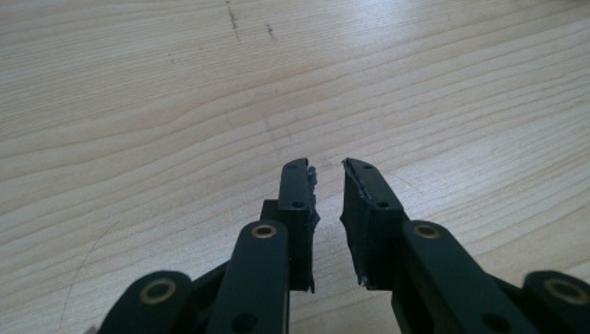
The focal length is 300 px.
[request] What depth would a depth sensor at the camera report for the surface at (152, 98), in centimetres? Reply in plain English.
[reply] I'd estimate 16.9cm.
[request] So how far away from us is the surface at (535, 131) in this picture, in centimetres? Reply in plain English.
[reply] Roughly 15.8cm.
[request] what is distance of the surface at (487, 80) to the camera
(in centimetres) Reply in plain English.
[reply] The camera is 17.4cm from the surface at (487, 80).
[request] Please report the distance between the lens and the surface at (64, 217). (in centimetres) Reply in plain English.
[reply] I'd estimate 13.9cm.
